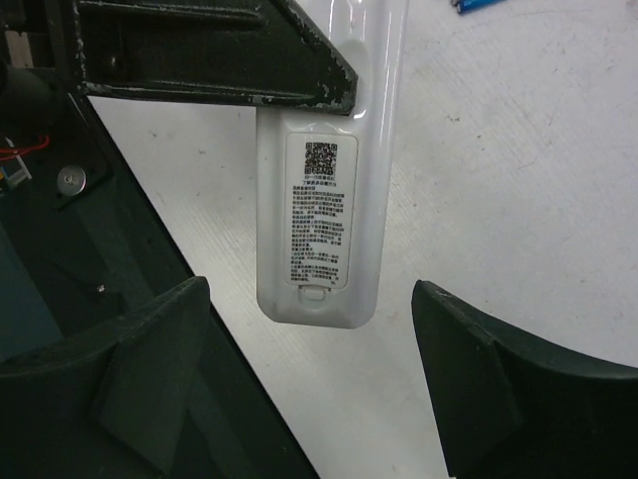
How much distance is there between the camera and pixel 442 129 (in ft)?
1.115

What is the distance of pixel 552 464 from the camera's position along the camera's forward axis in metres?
0.065

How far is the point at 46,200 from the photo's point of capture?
375 mm

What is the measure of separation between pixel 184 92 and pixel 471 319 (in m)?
0.104

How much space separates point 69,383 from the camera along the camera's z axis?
6.4 cm

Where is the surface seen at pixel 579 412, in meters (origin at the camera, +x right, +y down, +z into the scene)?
(0.036, 0.024, 0.055)

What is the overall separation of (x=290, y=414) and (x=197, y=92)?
0.291 meters

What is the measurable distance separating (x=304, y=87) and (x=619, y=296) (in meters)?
0.323

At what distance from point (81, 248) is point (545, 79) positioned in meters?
0.442

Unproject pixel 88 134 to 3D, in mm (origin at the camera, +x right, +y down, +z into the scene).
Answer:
(-220, -100, 374)

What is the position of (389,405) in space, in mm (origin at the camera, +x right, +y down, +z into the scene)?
(58, 137, 327)

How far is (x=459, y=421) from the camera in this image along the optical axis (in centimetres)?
9.9

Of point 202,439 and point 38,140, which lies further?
point 38,140

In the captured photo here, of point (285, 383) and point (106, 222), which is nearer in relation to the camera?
point (285, 383)

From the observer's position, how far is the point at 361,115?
128 mm

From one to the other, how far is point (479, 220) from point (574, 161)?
0.092 metres

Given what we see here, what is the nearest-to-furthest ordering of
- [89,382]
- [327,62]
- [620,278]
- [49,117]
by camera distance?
[89,382], [327,62], [620,278], [49,117]

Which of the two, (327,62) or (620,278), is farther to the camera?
(620,278)

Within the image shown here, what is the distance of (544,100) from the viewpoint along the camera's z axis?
1.087ft

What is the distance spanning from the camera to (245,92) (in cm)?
12.1

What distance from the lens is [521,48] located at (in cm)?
33.7

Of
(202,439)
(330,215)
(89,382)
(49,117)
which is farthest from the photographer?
(49,117)

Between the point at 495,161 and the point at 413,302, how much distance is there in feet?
0.777
